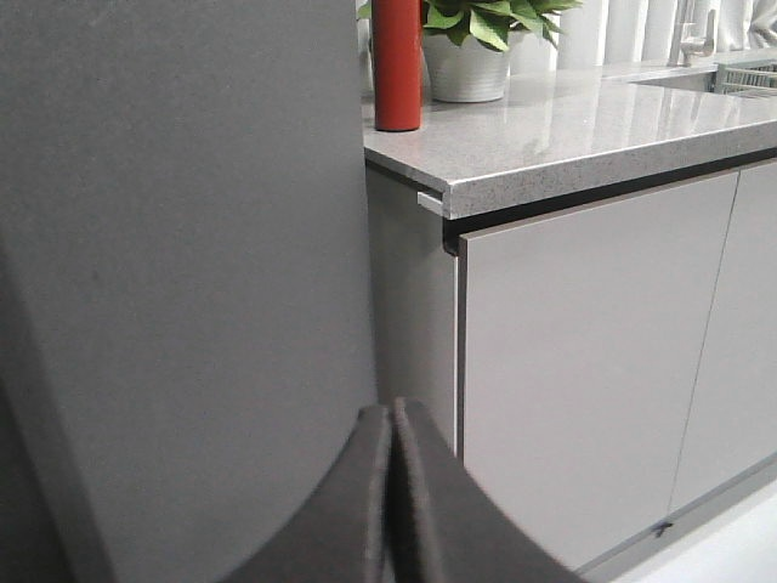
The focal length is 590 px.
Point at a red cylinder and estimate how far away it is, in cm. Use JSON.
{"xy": [395, 17], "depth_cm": 85.3}
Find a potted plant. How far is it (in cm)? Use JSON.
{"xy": [449, 33], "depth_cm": 102.7}
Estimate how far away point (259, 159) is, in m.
0.547
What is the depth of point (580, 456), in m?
1.004
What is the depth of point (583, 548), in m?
1.109
